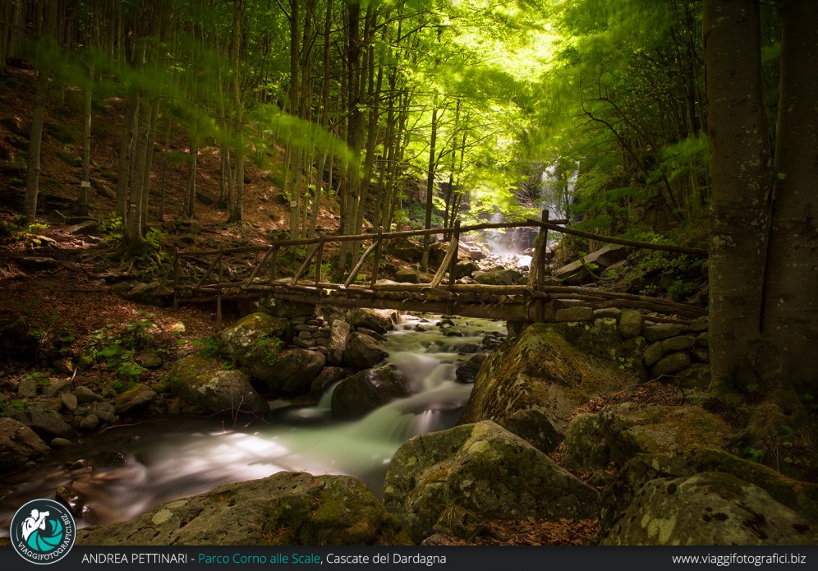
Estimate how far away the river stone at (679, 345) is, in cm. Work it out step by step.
Endpoints: (662, 347), (696, 340)
Actual span: about 38.5 cm
Span in pixels = sqrt((696 - 662)^2 + (347 - 340)^2) = 35 px
Focal length: about 380 px
Depth = focal length * actual span / span in pixels = 380 * 38.5 / 35 = 418.0 cm
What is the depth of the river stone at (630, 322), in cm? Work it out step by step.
Endpoints: (630, 309), (630, 338)
Actual span: about 35.6 cm
Span in pixels = 338 - 309 = 29 px
Depth = focal length * actual span / span in pixels = 380 * 35.6 / 29 = 466.5 cm
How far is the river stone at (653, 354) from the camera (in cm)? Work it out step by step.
Endpoints: (653, 343), (653, 364)
Actual span: about 25.2 cm
Span in pixels = 364 - 343 = 21 px
Depth = focal length * actual span / span in pixels = 380 * 25.2 / 21 = 456.0 cm
